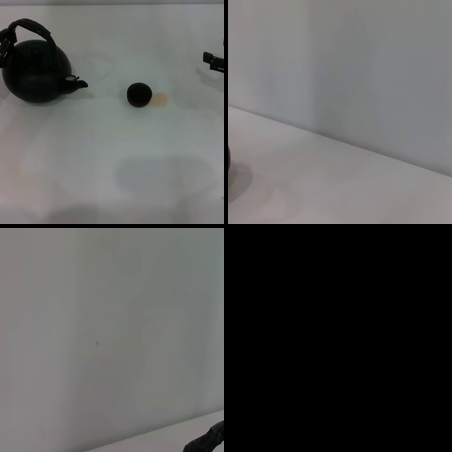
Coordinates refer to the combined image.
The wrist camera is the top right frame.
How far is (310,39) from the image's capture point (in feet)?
1.660

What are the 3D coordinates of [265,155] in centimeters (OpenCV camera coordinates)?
(-12.6, 7.3, 48.3)

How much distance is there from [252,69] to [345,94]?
0.266 meters

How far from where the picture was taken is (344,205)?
1.135ft

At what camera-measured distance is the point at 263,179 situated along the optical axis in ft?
1.350

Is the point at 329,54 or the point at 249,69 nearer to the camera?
the point at 329,54

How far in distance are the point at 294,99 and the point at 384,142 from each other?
0.713ft

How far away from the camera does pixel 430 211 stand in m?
0.328

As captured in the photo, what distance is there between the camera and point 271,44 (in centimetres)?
58.0

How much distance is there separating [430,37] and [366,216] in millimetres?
238

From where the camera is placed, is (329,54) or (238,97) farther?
(238,97)

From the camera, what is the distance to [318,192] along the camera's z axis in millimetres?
375

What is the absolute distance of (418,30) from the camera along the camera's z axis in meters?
0.375

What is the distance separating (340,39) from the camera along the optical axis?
0.464 m

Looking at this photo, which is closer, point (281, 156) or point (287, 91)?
point (281, 156)

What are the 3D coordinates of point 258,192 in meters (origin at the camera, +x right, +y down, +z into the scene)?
(-0.109, 0.107, 0.385)

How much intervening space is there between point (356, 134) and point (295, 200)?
0.179 m
